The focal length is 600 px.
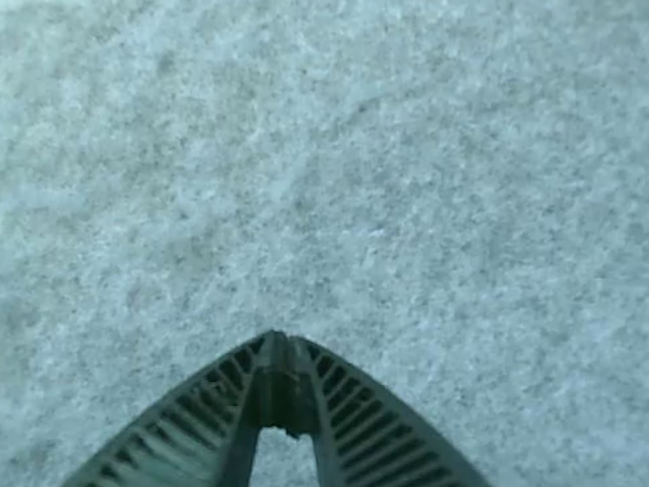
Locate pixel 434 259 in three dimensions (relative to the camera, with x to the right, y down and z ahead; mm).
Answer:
(26, 4, 141)

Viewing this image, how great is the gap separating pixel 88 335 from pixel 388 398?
8.2cm

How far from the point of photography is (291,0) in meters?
0.158

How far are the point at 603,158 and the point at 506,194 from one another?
2.4 centimetres

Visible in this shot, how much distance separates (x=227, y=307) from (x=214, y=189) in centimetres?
3.0

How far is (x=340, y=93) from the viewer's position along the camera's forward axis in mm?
151

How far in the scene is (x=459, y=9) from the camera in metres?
0.151

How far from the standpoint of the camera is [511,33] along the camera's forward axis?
5.83 inches

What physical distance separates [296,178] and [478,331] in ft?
0.186

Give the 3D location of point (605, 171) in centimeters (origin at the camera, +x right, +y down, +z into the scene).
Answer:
(6.6, -1.7, 14.0)

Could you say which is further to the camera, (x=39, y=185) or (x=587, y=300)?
(x=39, y=185)

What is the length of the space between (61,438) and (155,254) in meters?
0.049

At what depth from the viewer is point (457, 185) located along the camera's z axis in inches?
5.64

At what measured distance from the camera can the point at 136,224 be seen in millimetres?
153

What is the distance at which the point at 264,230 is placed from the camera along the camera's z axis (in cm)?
14.8

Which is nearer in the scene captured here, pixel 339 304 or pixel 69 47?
pixel 339 304

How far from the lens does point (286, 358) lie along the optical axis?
0.119 meters

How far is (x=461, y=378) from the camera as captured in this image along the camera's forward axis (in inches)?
5.29

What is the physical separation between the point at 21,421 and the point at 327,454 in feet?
0.300

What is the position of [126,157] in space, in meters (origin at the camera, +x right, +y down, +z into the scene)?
(-0.052, -0.023, 0.157)
